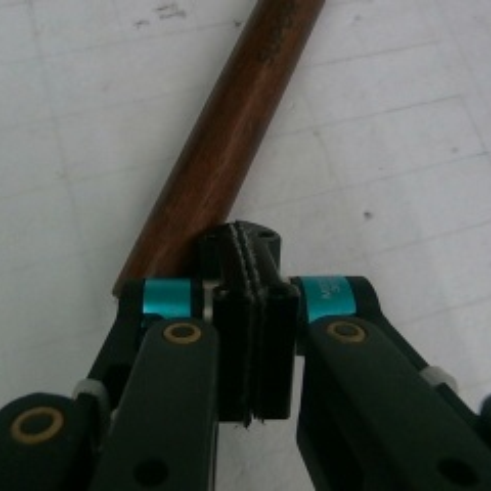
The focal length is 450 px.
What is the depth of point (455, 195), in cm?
12.5
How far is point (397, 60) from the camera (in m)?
0.135
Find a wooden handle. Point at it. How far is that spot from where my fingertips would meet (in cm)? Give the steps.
Where the fingertips would meet: at (225, 271), depth ≈ 11.2 cm
Wooden handle: at (209, 170), depth ≈ 9.0 cm
Forward = object depth − fingertip depth = 9.0 − 11.2 = -2.2 cm
Right of the fingertips ≈ -0.5 cm
Down from the fingertips ≈ -2.2 cm
Total distance = √(forward² + right² + down²) = √((-2.2)² + (-0.5)² + (-2.2)²) = 3.2 cm
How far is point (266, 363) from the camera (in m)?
0.075
